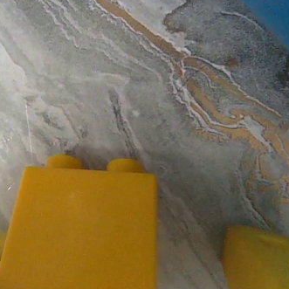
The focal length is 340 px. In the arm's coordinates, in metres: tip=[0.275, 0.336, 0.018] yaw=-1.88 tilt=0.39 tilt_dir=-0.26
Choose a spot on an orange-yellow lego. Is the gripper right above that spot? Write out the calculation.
Orange-yellow lego: at (77, 240)
Going straight down, the gripper lands at: (129, 244)
Offset right in the image ~ -0.011 m
Offset up in the image ~ 0.010 m
Image right, in the arm's axes = (cos(yaw), sin(yaw)) = (cos(-1.88), sin(-1.88)) = (-0.304, -0.953)
Image up, in the arm's axes = (-sin(yaw), cos(yaw)) = (0.953, -0.304)
Move = offset right * image right + offset up * image up = -0.011 * (-0.304, -0.953) + 0.010 * (0.953, -0.304) = (0.013, 0.007) m
New position = tip + move = (0.275, 0.336) + (0.013, 0.007) = (0.288, 0.343) m
Length of the move = sqrt(0.013**2 + 0.007**2) = 0.015 m
Lined up (within 0.02 m)? 0.015 < 0.02, so yes
